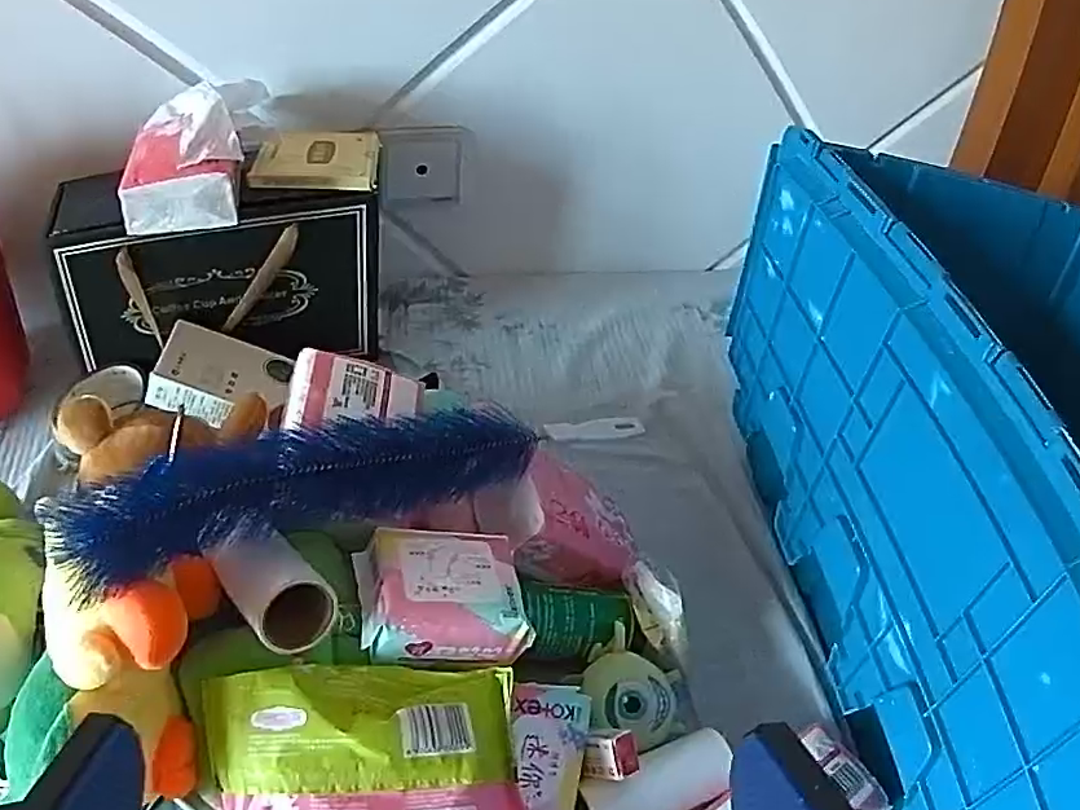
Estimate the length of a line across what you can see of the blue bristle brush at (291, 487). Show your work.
Real size ≈ 5.4 cm
Opposite edges: (277, 432), (302, 527)
Size in the image = √((302 - 277)² + (527 - 432)²) = 98 px
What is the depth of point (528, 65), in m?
0.672
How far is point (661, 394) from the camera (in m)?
0.737
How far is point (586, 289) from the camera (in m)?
0.847
